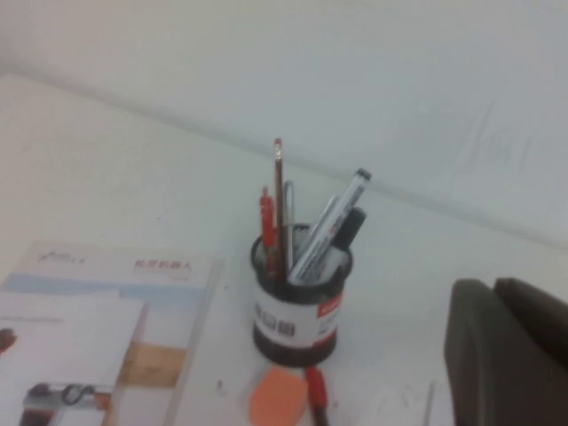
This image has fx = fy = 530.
the holder at column 297, row 322 distance from lens (centimeters) ... 43.0
the point at column 341, row 283 distance from lens (centimeters) ... 43.3
distance to the point at column 87, row 30 minus distance to the point at column 98, row 366 (centimeters) ... 33.7
